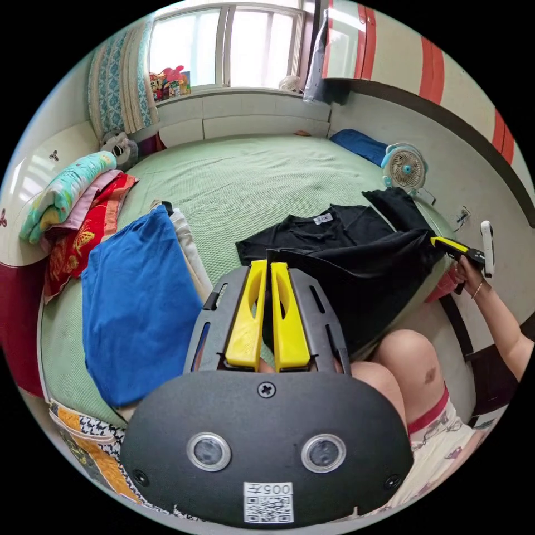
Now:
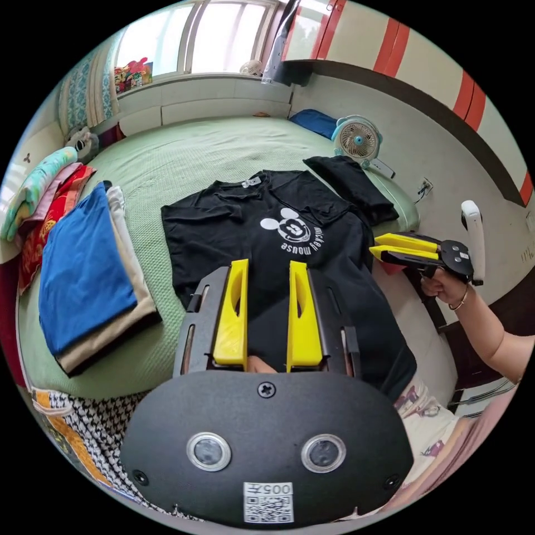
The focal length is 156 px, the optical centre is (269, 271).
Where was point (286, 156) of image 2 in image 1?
[345, 186]
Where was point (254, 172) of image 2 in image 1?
[323, 206]
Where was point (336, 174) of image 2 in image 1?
[397, 211]
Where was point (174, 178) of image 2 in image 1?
[240, 205]
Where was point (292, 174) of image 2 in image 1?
[357, 209]
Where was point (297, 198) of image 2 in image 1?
[367, 238]
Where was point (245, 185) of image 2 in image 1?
[317, 222]
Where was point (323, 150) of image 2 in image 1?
[373, 178]
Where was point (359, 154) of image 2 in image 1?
[406, 182]
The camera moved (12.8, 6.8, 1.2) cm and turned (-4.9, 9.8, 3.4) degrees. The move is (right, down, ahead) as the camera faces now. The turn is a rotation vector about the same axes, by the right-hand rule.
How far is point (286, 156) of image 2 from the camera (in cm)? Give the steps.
Same point in image 1: (345, 186)
Lens distortion: too large to triangulate
Depth by eye ~ 55.9 cm
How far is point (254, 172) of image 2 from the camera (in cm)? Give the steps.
Same point in image 1: (323, 206)
Lens distortion: too large to triangulate
Depth by eye ~ 45.9 cm
